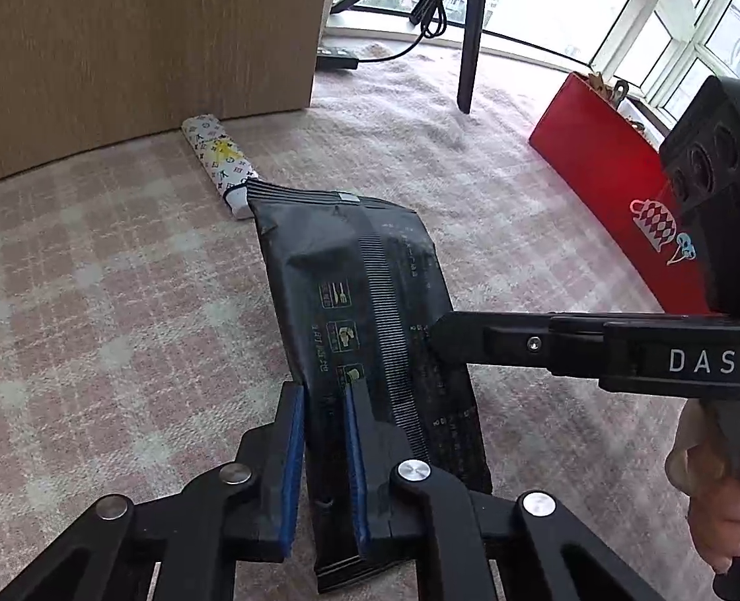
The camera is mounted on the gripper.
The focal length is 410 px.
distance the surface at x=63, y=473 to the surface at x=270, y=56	24.1 centimeters
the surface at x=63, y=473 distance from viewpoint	9.9 centimeters
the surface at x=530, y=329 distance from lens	13.0 centimeters
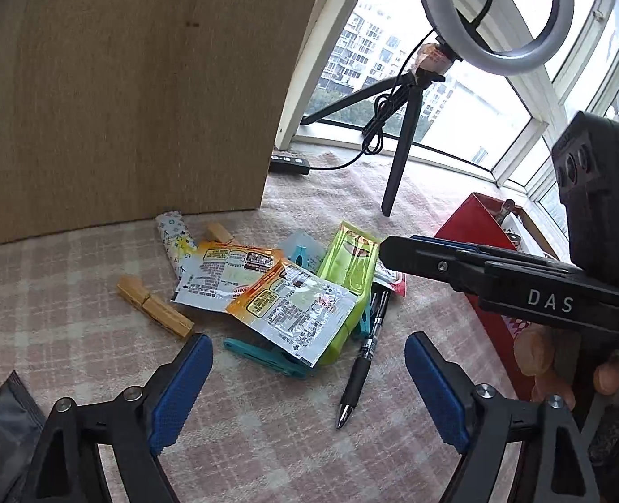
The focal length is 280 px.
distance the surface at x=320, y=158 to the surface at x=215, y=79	22.1 centimeters
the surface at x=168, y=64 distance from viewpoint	13.0 centimeters
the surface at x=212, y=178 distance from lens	20.6 centimeters
